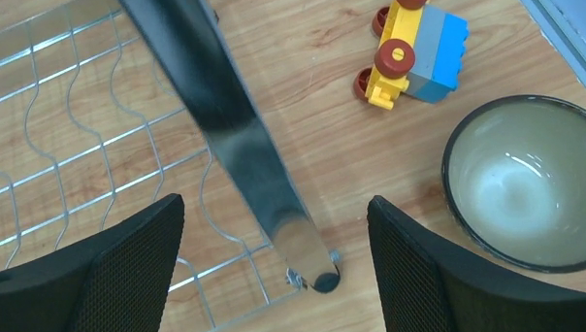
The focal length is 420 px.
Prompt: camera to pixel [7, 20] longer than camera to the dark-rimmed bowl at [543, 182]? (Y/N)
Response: Y

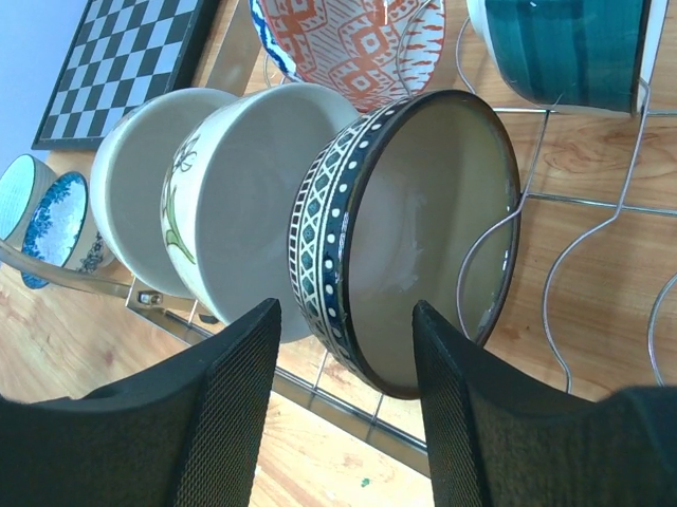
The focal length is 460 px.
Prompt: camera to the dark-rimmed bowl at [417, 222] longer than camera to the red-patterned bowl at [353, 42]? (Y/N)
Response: N

